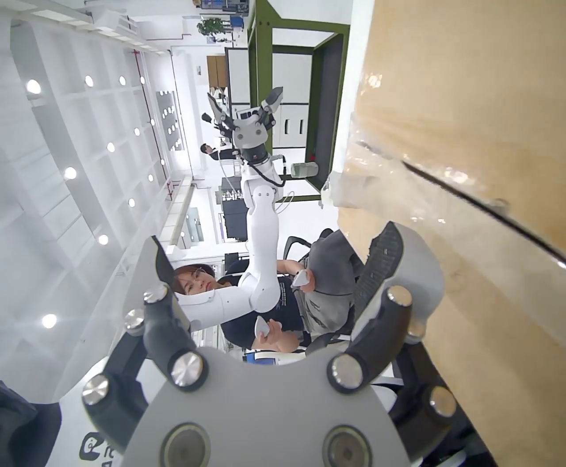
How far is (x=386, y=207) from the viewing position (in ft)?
0.58

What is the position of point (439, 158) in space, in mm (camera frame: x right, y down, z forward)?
(103, -42, 123)

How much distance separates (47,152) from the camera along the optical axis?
3596 mm

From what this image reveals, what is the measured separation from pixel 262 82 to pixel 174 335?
33.70 inches

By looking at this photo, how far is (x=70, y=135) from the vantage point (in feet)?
12.41

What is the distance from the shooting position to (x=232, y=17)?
4560 millimetres

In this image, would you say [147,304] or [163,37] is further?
[163,37]

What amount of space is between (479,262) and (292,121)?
1949 mm

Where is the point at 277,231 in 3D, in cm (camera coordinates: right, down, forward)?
(1.0, 1.4, 55.5)

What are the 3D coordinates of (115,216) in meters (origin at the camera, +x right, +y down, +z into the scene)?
(-3.634, -0.230, 4.785)

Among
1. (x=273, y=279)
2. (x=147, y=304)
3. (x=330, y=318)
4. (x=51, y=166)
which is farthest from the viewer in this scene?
(x=51, y=166)

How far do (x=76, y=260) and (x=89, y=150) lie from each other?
225.1cm

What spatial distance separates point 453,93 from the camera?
107mm

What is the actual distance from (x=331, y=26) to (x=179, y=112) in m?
6.41

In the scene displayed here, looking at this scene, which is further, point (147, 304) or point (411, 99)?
point (411, 99)

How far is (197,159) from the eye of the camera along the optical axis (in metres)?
6.33

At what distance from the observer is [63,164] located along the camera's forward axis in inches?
154.71

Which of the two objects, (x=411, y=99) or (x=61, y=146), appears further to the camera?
(x=61, y=146)

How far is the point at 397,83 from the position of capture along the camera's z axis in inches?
5.67

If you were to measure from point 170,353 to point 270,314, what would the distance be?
3.106 feet

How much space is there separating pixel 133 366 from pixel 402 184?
18.8 centimetres

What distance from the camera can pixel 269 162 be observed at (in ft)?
1.57

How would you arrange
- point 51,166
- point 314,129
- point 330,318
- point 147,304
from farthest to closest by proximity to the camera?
point 51,166, point 314,129, point 330,318, point 147,304
